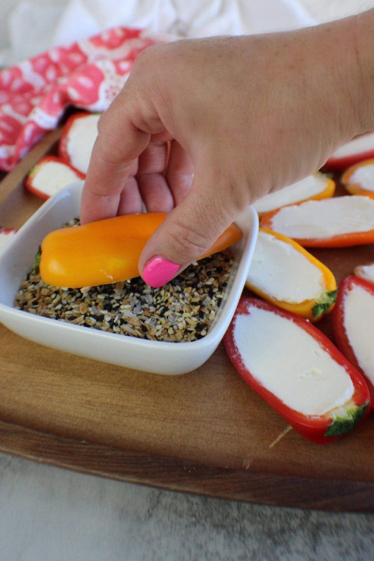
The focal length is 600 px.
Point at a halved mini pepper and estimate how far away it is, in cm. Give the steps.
Location: (105, 249)
Opposite edges: (40, 263), (236, 226)
Apparent size = √((236 − 40)² + (263 − 226)²) = 199 px
Actual size ≈ 7.9 cm
Distance from the camera = focal length × actual size / apparent size = 600 × 7.9 / 199 = 23.8 cm
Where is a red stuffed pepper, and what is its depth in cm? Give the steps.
Location: (297, 371)
Opposite edges: (235, 312), (355, 426)
Apparent size = √((355 − 235)² + (426 − 312)²) = 166 px
Actual size ≈ 6.4 cm
Distance from the camera = focal length × actual size / apparent size = 600 × 6.4 / 166 = 23.1 cm
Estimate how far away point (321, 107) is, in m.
0.181
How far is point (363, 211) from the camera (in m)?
0.295
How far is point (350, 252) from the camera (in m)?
0.290
